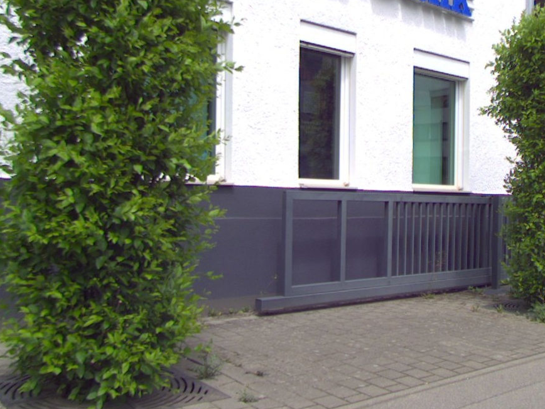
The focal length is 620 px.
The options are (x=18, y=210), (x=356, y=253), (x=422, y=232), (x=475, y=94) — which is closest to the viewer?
(x=18, y=210)

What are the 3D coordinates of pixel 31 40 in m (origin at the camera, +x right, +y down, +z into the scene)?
(-1.47, -0.97, 3.97)

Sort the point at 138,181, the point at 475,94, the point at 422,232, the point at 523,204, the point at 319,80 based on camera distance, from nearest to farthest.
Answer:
the point at 138,181 → the point at 523,204 → the point at 422,232 → the point at 475,94 → the point at 319,80

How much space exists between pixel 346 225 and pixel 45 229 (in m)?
4.78

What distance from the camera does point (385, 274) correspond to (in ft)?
26.3

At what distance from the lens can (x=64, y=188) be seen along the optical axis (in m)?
3.88

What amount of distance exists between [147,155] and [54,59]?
770 mm

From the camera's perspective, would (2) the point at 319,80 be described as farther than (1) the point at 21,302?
Yes

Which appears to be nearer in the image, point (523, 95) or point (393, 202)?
point (523, 95)

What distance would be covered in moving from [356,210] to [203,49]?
384cm

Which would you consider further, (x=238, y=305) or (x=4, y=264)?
(x=238, y=305)

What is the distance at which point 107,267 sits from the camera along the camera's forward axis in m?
3.97

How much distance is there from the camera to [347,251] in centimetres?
752

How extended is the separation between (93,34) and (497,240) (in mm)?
7124

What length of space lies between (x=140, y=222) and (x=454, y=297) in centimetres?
548

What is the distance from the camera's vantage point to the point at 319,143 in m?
11.1

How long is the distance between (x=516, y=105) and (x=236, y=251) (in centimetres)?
397

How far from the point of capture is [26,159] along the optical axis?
4.07m

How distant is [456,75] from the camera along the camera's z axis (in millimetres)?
9648

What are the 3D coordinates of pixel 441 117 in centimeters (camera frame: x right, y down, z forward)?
(270, -133, 970)

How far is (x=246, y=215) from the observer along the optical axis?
23.3 ft

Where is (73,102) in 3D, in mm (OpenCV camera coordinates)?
(-1170, -579, 3819)

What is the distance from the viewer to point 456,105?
9602mm
